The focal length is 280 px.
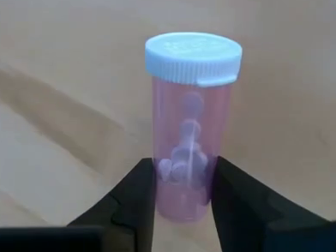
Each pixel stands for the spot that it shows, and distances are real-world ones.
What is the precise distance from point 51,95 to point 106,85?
0.033m

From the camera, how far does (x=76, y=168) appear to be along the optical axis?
147 mm

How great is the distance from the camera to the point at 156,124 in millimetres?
94

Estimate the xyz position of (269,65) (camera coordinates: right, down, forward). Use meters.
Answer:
(0.038, -0.023, 0.106)

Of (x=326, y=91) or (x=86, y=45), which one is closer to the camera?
(x=326, y=91)

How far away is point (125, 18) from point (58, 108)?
0.191 feet

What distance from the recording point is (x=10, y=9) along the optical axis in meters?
0.135

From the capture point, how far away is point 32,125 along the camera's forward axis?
0.149 m

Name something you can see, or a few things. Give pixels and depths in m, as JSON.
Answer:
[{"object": "matt white ribbed cap", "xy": [194, 57], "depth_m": 0.075}]

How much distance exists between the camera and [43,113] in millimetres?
145

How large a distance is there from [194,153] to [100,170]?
2.73 inches

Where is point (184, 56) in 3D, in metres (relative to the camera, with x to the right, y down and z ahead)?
(0.005, -0.019, 0.076)

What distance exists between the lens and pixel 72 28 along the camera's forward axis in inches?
5.00

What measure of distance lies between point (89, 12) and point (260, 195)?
0.340ft

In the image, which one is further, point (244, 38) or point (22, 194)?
point (22, 194)

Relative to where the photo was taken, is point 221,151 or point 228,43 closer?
point 228,43

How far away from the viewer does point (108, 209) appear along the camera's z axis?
6.5 cm

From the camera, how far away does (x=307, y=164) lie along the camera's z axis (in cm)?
11.1
